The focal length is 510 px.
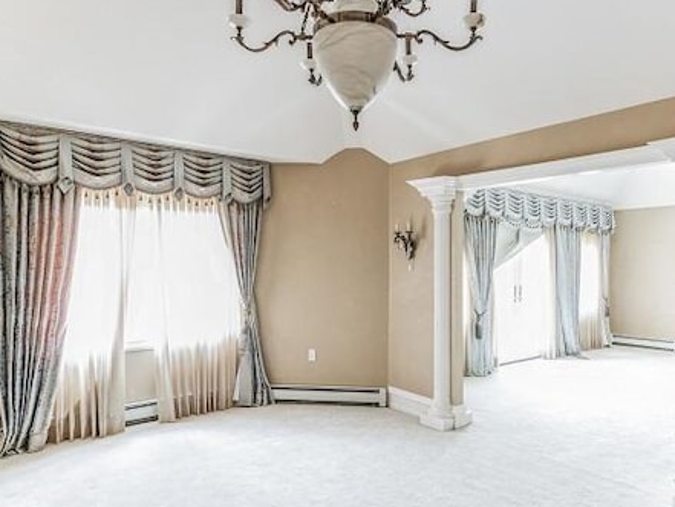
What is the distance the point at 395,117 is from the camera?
180 inches

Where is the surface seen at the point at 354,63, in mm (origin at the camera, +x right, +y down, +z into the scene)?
(59, -615, 1642)

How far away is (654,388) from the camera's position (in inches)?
226

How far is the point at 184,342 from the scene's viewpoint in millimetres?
5074

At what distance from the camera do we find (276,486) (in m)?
3.44

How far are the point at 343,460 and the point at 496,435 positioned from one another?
1426 mm

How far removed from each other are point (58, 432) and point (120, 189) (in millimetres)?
2098

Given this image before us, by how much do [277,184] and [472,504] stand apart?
12.0ft

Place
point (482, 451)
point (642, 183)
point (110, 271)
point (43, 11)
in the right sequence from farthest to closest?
1. point (642, 183)
2. point (110, 271)
3. point (482, 451)
4. point (43, 11)

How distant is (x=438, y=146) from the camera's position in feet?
15.3

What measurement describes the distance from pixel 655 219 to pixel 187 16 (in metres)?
8.21

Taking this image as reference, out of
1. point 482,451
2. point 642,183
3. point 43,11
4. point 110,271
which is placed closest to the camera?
point 43,11

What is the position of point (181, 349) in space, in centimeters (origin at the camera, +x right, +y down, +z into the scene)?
(-150, 94, 506)

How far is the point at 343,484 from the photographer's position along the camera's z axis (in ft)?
11.2

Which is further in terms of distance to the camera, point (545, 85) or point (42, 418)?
point (42, 418)

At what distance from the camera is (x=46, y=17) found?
324 cm

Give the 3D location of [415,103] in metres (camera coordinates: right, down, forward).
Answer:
(0.67, -1.27, 4.25)

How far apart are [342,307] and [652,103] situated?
11.1 ft

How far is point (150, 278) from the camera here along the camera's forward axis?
4.93 m

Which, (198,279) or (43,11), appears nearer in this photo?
(43,11)

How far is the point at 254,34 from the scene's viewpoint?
12.3 feet

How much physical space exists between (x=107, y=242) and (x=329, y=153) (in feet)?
7.43

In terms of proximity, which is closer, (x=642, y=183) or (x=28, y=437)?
(x=28, y=437)
